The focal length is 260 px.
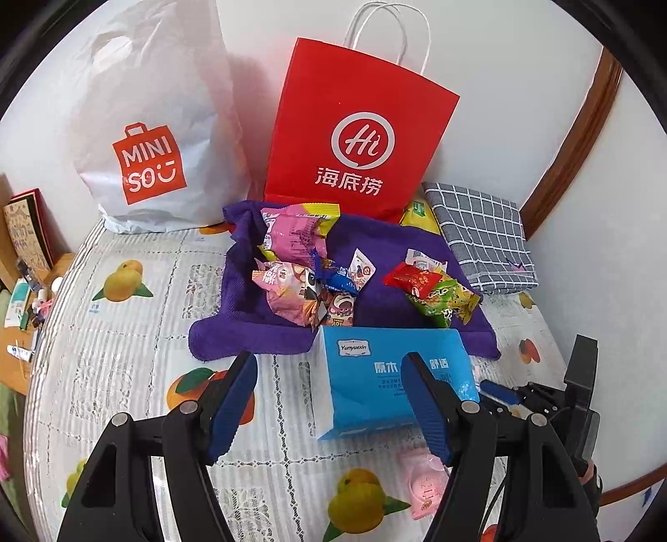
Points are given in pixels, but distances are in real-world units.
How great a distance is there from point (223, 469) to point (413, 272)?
31.3cm

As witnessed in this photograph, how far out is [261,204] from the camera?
1.107 ft

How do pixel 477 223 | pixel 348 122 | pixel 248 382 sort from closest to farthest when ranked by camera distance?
pixel 248 382 < pixel 348 122 < pixel 477 223

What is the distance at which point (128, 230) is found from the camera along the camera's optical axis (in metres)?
0.277

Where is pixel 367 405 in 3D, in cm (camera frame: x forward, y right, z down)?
(17.6, 2.8, 8.6)

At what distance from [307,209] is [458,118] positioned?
36.6cm

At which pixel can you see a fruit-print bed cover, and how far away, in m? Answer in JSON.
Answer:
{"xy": [125, 354], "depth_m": 0.189}

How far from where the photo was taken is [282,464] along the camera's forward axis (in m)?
0.176

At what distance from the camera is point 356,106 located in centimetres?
25.0

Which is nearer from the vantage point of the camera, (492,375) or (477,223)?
(492,375)

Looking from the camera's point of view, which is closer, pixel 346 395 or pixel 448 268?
pixel 346 395

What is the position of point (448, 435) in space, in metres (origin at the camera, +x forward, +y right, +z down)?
(0.064, 0.037, 0.045)

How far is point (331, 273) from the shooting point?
0.867 feet

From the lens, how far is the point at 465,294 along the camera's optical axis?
0.982 feet

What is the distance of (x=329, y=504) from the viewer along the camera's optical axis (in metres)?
0.160

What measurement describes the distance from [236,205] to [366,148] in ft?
0.619

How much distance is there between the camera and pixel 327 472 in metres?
0.180

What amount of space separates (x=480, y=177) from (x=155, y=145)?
0.612 meters
